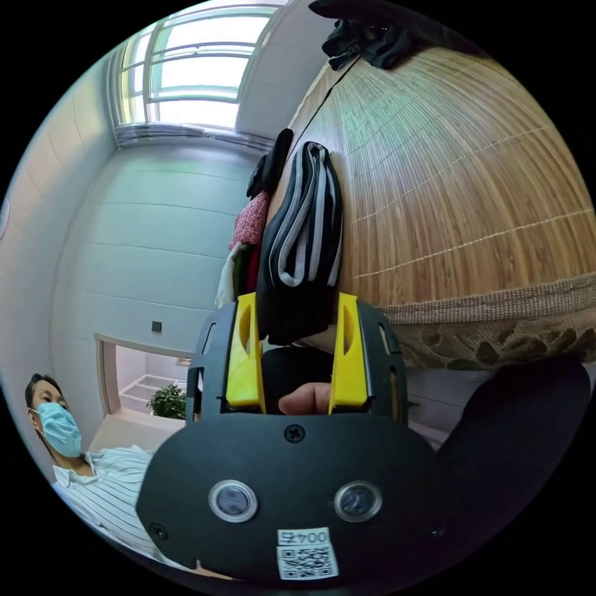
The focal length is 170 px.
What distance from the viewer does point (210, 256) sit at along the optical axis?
198.6 centimetres

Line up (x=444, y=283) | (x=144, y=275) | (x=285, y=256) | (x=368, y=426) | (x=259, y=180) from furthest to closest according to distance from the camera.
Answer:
(x=144, y=275) > (x=259, y=180) > (x=285, y=256) > (x=444, y=283) > (x=368, y=426)

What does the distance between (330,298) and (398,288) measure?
0.429ft

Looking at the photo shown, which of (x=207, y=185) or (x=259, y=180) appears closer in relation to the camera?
(x=259, y=180)

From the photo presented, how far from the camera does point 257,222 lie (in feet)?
3.819

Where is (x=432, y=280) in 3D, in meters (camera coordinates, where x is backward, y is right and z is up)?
(-0.141, 0.136, 0.022)

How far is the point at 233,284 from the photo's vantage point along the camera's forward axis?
3.616 feet

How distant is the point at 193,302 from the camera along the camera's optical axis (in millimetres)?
1927

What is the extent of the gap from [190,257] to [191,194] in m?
0.899

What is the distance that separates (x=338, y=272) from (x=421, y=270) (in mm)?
158

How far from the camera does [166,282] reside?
1.789 meters

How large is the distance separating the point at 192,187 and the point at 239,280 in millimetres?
1911

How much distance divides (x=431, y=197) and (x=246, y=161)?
2.991 meters

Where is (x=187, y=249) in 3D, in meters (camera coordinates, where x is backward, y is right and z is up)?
(-1.871, -1.350, 0.664)

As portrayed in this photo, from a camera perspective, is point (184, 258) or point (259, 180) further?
point (184, 258)

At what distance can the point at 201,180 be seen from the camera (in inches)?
73.48

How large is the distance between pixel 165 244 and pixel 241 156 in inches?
68.79

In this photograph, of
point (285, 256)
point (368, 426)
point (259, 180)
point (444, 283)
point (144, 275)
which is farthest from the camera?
point (144, 275)

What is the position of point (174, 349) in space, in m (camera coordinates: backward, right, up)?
(-1.846, -1.536, -0.597)

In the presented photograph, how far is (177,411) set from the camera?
2569 millimetres

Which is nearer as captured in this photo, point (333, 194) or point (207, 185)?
point (333, 194)

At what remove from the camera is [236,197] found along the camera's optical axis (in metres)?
2.091

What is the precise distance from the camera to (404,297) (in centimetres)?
17.2
